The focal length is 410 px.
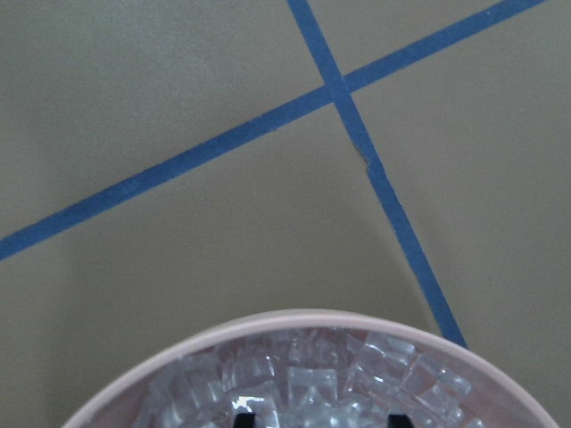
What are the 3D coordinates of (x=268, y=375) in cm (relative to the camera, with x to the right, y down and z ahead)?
(-0.7, 6.8, 17.1)

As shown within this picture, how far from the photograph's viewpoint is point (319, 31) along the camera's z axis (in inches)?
8.61

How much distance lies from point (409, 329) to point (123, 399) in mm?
111

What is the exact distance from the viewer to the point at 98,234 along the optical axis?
0.700 ft

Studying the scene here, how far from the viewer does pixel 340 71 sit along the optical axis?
22.0 centimetres

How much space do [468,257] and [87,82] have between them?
8.75 inches

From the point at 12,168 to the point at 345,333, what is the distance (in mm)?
184

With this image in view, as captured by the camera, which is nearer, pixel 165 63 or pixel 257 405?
pixel 257 405

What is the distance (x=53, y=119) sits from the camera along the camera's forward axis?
0.691ft

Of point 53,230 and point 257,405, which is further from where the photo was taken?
point 53,230

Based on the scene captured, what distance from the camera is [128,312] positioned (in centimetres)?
21.5

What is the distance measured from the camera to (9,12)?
20.8 cm

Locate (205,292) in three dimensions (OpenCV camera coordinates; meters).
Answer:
(-0.043, 0.042, 0.217)

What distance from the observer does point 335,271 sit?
222 millimetres

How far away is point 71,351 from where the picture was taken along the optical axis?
0.21m

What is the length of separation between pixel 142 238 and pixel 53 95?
0.281 feet

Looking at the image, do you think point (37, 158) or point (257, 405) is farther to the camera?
point (37, 158)

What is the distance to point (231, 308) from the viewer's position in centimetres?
21.8

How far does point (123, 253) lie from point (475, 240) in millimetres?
189

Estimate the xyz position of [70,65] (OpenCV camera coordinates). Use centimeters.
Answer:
(-11.1, -7.5, 21.1)

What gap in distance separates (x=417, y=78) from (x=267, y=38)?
8.3 cm
